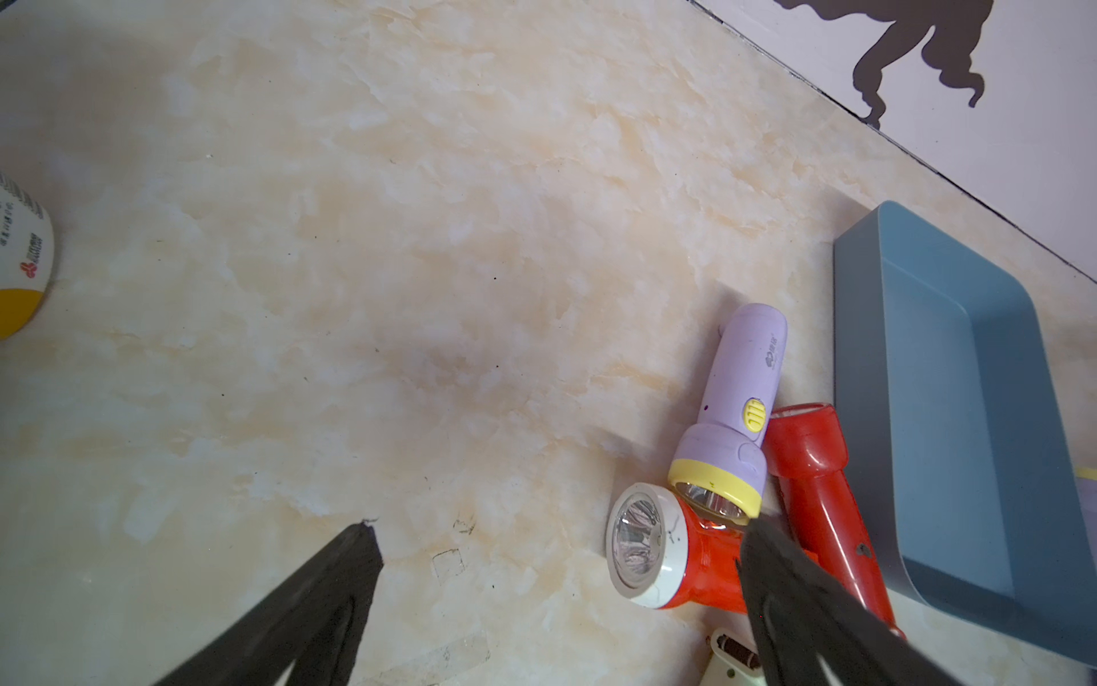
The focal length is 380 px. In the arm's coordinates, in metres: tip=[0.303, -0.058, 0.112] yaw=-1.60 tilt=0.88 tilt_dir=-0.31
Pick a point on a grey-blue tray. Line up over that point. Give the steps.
Grey-blue tray: pixel (961, 477)
Going straight down, the gripper lands at: (485, 518)
Error right in the picture ≈ 0.353 m
Error up in the picture ≈ 0.018 m
Picture right, in the arm's axes = (cos(yaw), sin(yaw)) = (cos(-1.60), sin(-1.60)) = (-0.029, -1.000)
Picture up, in the arm's axes = (-sin(yaw), cos(yaw)) = (1.000, -0.029)
Move = error right × picture right + error up × picture up = 0.353 × (-0.029, -1.000) + 0.018 × (1.000, -0.029) = (0.008, -0.354) m
New position = tip + move = (0.303, -0.058) + (0.008, -0.354) = (0.311, -0.412) m
Distance to move = √(0.008² + (-0.354)²) = 0.354 m
Lined up already (within 0.02 m)? 0.354 ≥ 0.02, so no
